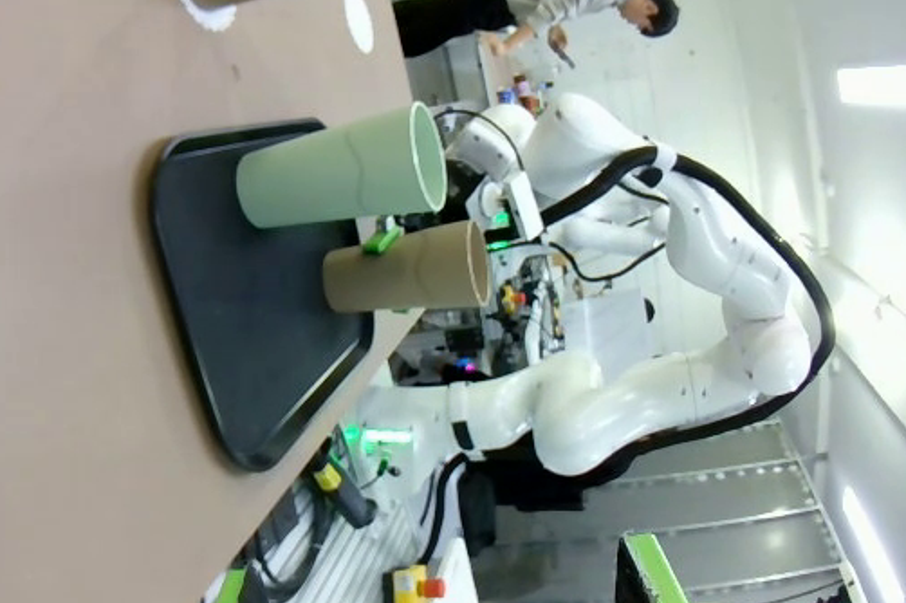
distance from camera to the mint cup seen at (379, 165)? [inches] 18.7 in
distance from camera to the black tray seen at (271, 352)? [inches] 21.8 in
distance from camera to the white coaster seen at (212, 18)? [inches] 20.0 in
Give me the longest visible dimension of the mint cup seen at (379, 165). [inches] 6.8 in
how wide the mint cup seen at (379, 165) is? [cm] 7.3 cm
